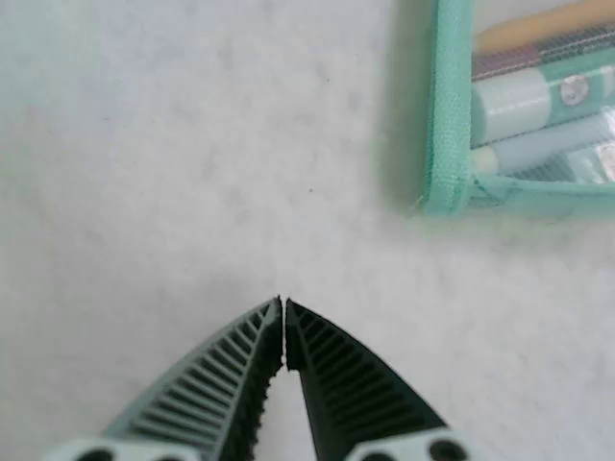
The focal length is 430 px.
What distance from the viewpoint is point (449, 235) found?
16.2cm

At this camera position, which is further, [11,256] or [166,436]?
[11,256]

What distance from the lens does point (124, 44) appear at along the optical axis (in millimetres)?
182

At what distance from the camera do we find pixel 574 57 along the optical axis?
16.4 cm

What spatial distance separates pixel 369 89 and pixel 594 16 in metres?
0.09

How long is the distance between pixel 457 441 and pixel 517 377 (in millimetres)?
87

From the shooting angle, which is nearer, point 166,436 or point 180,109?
point 166,436

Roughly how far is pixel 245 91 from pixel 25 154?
0.296ft

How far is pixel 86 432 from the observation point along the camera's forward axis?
0.15m

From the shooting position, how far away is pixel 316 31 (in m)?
0.18

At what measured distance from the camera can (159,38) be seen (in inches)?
7.18

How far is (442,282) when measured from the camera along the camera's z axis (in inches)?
6.23

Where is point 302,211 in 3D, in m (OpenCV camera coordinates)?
(-0.003, -0.008, 0.165)

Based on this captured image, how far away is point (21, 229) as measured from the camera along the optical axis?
163 mm

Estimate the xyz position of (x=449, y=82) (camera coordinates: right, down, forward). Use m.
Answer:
(0.052, -0.055, 0.160)

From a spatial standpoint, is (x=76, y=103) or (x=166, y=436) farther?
(x=76, y=103)

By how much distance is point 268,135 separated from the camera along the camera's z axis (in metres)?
0.17

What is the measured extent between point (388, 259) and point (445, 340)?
34mm

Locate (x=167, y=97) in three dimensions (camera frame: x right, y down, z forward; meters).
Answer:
(-0.057, -0.055, 0.177)

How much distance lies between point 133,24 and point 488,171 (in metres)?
0.16

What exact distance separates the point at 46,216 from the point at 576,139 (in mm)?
200
